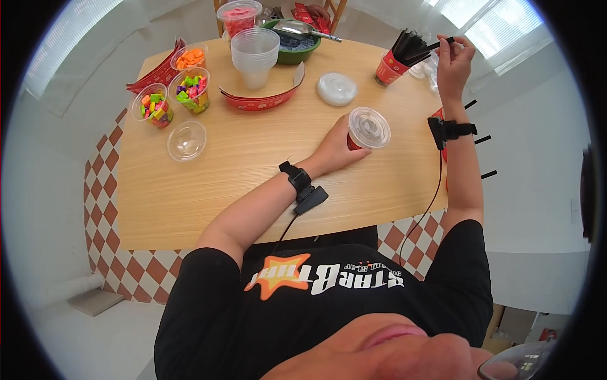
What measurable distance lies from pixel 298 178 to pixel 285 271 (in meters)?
0.17

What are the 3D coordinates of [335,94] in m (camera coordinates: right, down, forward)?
(0.091, -0.245, 0.431)

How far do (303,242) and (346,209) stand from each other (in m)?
0.16

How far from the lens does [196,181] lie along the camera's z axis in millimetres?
375

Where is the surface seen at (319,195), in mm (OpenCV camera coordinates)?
(40, 4, 378)

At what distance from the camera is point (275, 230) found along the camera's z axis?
396mm

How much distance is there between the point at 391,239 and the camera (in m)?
1.23

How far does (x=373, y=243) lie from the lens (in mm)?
587

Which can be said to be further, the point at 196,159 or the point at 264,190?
the point at 196,159

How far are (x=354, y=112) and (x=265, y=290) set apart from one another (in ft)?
1.13

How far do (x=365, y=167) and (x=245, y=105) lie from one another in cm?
31.5

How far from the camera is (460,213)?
0.880 ft

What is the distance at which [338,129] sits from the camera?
371mm

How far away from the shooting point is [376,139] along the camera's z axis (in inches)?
13.94

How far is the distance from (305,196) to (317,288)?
184mm

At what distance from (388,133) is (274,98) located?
252 mm

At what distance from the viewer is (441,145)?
0.32 metres

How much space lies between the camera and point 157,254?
972mm

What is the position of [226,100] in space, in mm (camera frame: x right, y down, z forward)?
(-175, -222, 406)
